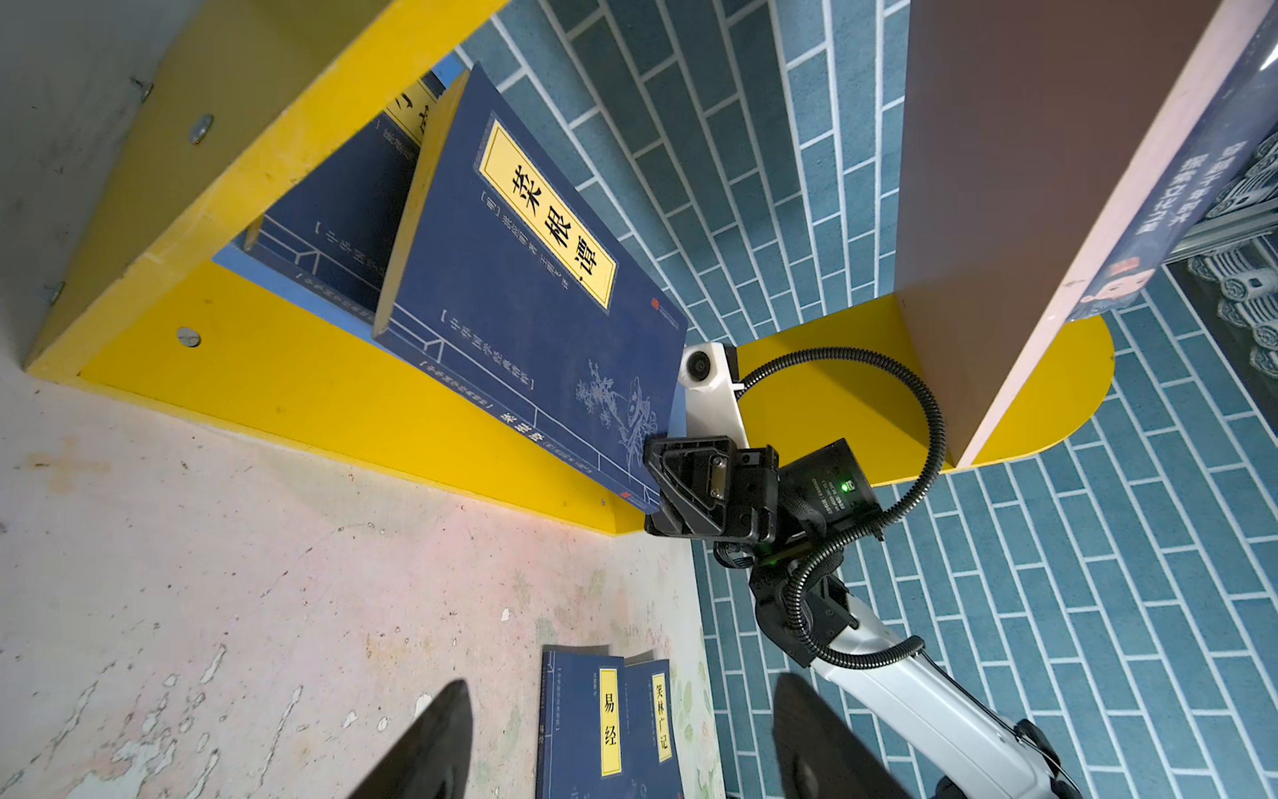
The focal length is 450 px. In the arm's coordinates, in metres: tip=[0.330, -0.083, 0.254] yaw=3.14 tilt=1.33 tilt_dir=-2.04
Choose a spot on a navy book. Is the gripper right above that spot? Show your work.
Navy book: at (521, 306)
Where the gripper would land: (115, 730)
Offset right in the picture ~ 0.002 m
Offset up in the picture ~ 0.140 m
Picture right, in the arm's axes = (cos(yaw), sin(yaw)) = (cos(3.14), sin(3.14)) = (-1.000, 0.002)
Picture up, in the arm's axes = (-sin(yaw), cos(yaw)) = (-0.002, -1.000)
Move = offset right * picture right + offset up * picture up = 0.002 * (-1.000, 0.002) + 0.140 * (-0.002, -1.000) = (-0.002, -0.140) m
Target = tip + move = (0.330, -0.083) + (-0.002, -0.140) = (0.328, -0.223) m
Length of the move = sqrt((-0.002)**2 + (-0.140)**2) = 0.140 m
Lined up (within 0.02 m)? 0.140 >= 0.02, so no
